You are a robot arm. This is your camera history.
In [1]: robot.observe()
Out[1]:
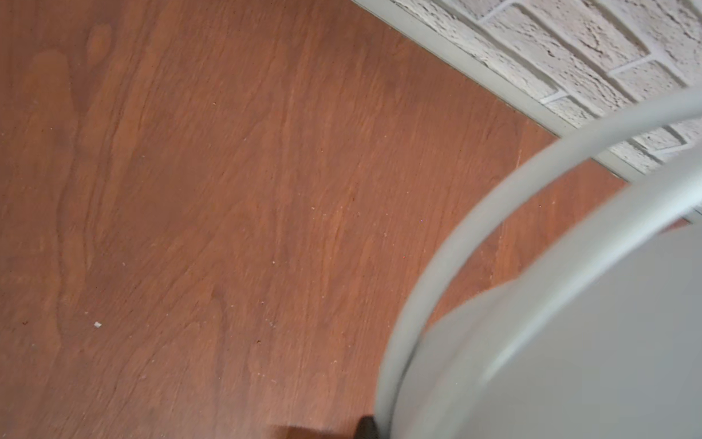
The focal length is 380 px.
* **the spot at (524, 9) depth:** 32.5 centimeters.
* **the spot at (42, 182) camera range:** 26.2 centimeters.
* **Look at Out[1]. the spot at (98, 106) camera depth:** 27.2 centimeters.
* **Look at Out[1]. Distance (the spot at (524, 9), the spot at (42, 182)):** 38.3 centimeters.
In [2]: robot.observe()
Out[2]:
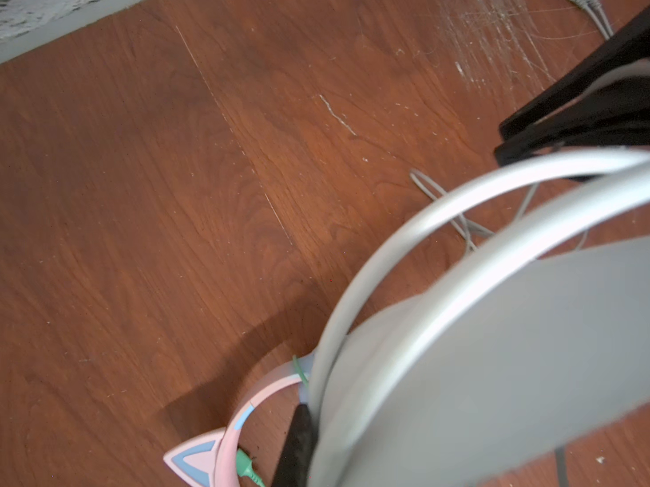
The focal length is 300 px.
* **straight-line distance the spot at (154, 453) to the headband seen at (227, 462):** 7.7 centimeters.
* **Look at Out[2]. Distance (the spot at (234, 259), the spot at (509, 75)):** 34.5 centimeters.
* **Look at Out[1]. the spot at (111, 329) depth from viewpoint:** 27.5 centimeters.
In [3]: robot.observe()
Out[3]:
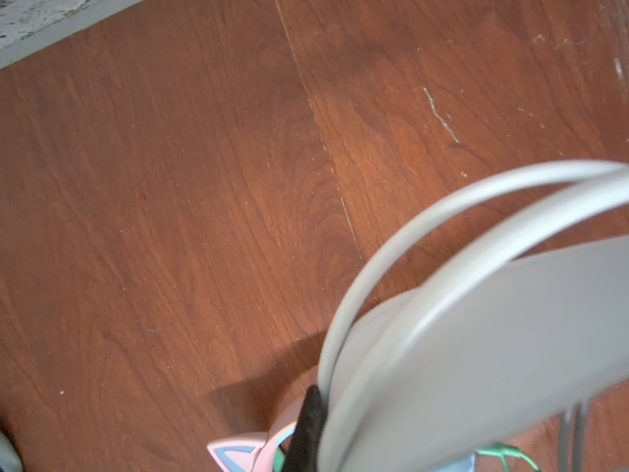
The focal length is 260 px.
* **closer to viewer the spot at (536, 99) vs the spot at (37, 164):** The spot at (536, 99).
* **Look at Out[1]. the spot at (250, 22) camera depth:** 30.6 centimeters.
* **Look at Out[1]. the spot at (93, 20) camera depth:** 27.1 centimeters.
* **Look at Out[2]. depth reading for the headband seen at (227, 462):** 23.3 centimeters.
